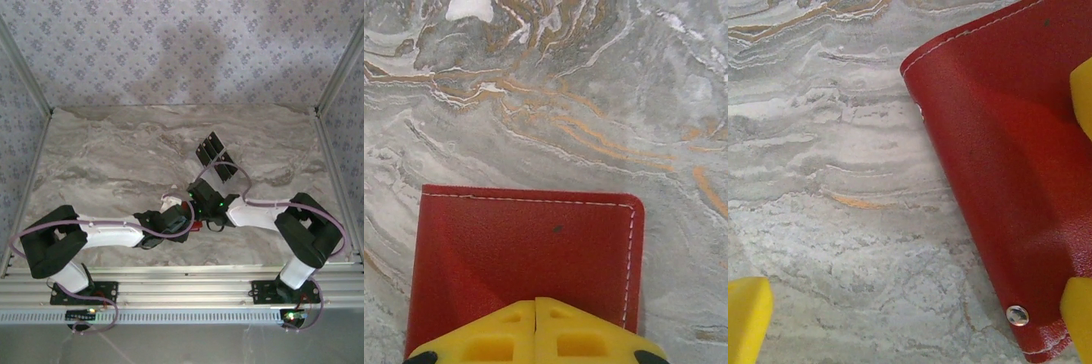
> How far ahead along the tool axis is the red card holder at 522,253 from the TCP? Measure in inches.
Approximately 0.5 inches.
> how much sideways and how much vertical for the gripper to target the red card holder at 522,253
Measure in inches.
0.1 inches to the left; 0.6 inches up.
